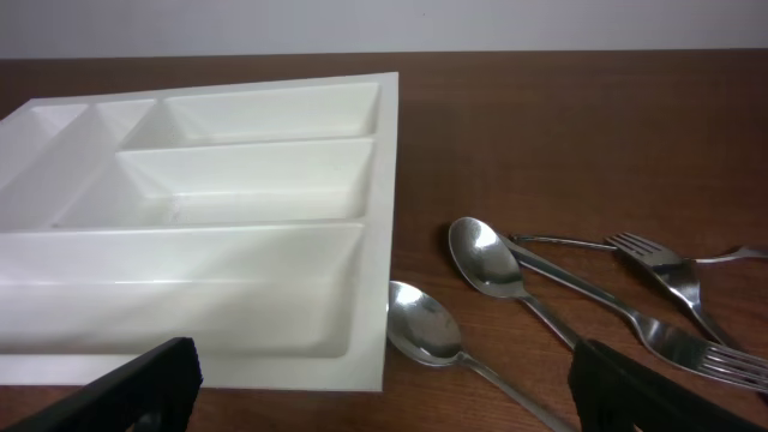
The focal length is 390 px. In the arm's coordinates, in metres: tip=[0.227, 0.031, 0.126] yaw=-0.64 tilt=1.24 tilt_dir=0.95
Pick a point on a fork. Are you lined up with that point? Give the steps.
Fork: pixel (713, 360)
Spot straight below the gripper: below the picture
Gap right in the picture ≈ 0.181 m
Gap up in the picture ≈ 0.060 m
Picture right, in the arm's axes = (cos(yaw), sin(yaw)) = (cos(-0.64), sin(-0.64)) = (0.802, -0.597)
Picture up, in the arm's axes = (-sin(yaw), cos(yaw)) = (0.597, 0.802)
Move = gap right * picture right + gap up * picture up = 0.181 * (0.802, -0.597) + 0.060 * (0.597, 0.802) = (0.181, -0.060) m
Goal = tip + move = (0.227, 0.031) + (0.181, -0.060) = (0.408, -0.029) m
Length of the move = sqrt(0.181^2 + (-0.060)^2) = 0.191 m
Lined up (within 0.02 m)? 0.191 >= 0.02, so no
